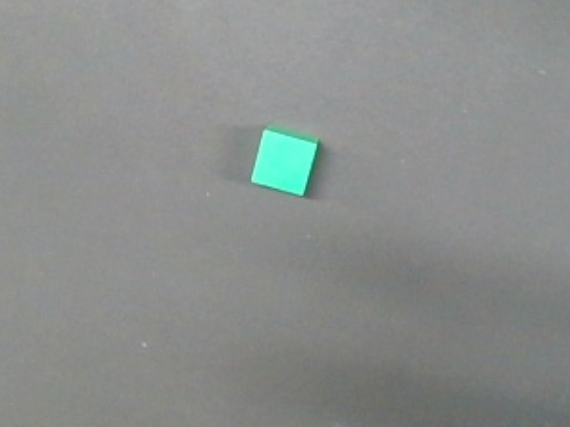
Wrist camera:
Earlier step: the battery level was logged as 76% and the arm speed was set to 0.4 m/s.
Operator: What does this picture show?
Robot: A bright green cube sits alone on a plain grey surface, seen from above.
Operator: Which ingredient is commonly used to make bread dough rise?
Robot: Yeast
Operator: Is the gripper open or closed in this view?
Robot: No gripper is visible in the photo, so I can't tell.
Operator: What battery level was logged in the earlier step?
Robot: The logged battery level was 76%.
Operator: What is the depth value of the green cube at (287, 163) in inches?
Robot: 19 inches
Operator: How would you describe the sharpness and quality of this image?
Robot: Slightly soft and grainy
